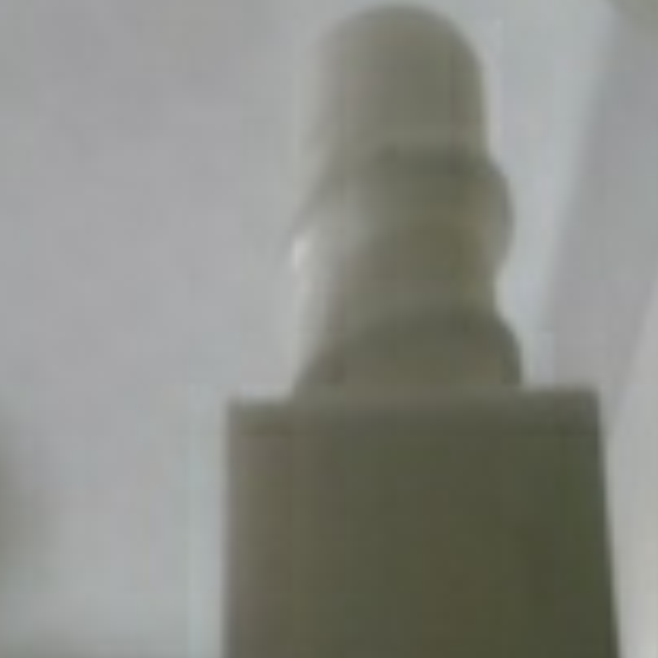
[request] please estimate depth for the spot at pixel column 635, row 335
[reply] around 16.8 cm
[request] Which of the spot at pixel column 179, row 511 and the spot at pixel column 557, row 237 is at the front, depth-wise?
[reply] the spot at pixel column 557, row 237
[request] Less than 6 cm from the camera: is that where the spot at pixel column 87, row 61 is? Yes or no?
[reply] no
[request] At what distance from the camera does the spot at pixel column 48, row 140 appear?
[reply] around 15.4 cm
